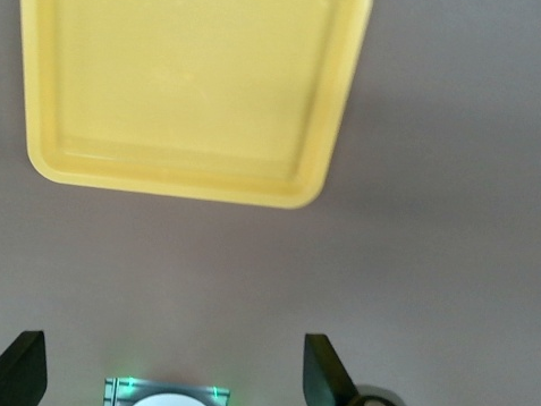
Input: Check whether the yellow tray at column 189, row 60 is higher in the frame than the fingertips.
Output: Yes.
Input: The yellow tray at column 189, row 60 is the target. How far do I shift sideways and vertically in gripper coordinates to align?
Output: Move the gripper 0.01 m left and 0.16 m up.
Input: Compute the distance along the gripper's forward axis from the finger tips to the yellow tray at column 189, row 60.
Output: About 0.33 m along the axis.
